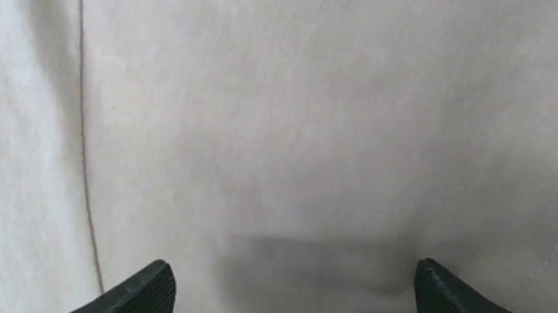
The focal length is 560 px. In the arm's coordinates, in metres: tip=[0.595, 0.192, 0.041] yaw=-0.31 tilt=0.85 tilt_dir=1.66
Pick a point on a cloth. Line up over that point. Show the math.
Cloth: at (296, 74)
Where the gripper would land: (316, 259)
Gap right in the image ≈ -0.004 m
Gap up in the image ≈ 0.053 m
Image right, in the arm's axes = (cos(yaw), sin(yaw)) = (cos(-0.31), sin(-0.31)) = (0.952, -0.305)
Image up, in the arm's axes = (-sin(yaw), cos(yaw)) = (0.305, 0.952)
Move = gap right * image right + gap up * image up = -0.004 * (0.952, -0.305) + 0.053 * (0.305, 0.952) = (0.012, 0.052) m
Target = tip + move = (0.595, 0.192) + (0.012, 0.052) = (0.607, 0.244) m
Length of the move = sqrt(0.012^2 + 0.052^2) = 0.053 m
Lined up before moving (within 0.02 m)? 0.053 >= 0.02, so no
